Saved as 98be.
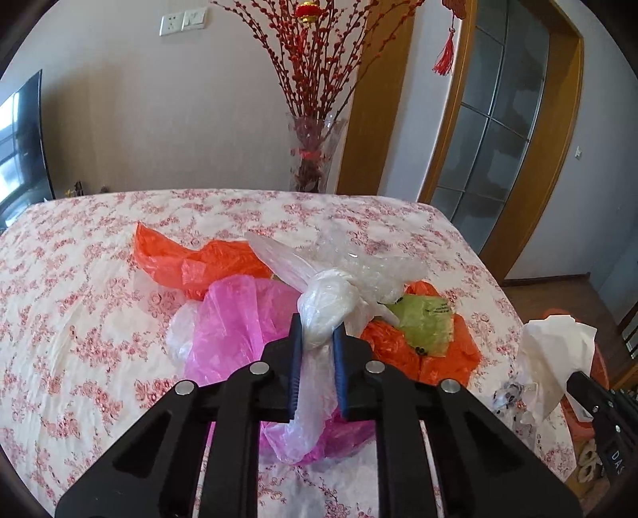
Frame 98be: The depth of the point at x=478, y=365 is 21.1 cm.
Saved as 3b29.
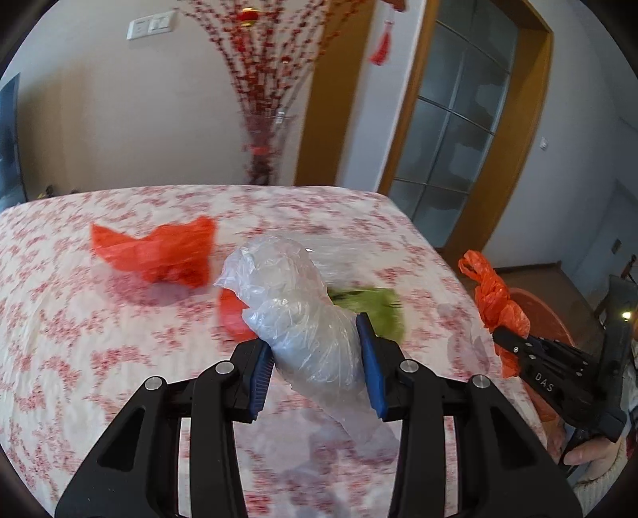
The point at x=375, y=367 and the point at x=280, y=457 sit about 12.9 cm from each other.
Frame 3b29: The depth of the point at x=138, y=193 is 37.7 cm.
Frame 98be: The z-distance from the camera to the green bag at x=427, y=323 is 20.5 cm.
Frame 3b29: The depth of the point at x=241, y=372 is 7.7 cm.
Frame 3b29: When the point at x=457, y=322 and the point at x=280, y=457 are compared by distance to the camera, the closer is the point at x=280, y=457.
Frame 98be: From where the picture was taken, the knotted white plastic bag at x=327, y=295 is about 11.2 cm away.
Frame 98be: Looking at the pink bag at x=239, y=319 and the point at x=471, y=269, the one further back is the point at x=471, y=269.
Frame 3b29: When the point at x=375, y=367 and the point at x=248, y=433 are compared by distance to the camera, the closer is the point at x=375, y=367.
